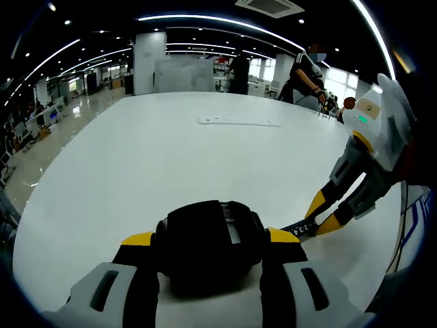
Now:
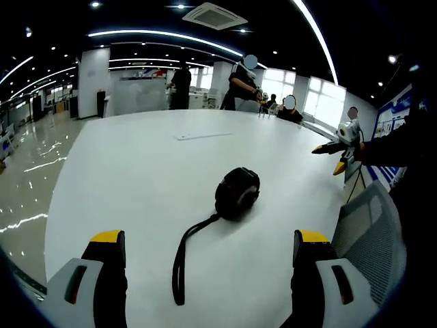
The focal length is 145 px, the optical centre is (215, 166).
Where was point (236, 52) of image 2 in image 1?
[296, 44]
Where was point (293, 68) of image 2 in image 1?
[356, 71]
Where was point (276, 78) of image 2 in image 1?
[339, 79]
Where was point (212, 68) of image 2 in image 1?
[274, 60]
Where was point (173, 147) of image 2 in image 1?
[188, 131]
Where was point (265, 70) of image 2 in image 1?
[328, 69]
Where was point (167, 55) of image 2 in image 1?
[227, 43]
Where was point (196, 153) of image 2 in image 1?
[213, 143]
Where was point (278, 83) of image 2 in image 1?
[341, 85]
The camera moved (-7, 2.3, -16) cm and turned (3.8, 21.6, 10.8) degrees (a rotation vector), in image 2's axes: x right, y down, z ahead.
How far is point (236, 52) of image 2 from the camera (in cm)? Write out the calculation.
In image 1: (296, 44)
Lens distortion: too large to triangulate
Depth ≈ 356.1 cm
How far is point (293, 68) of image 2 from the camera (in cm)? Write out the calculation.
In image 1: (356, 71)
Lens distortion: too large to triangulate
Depth ≈ 389.8 cm
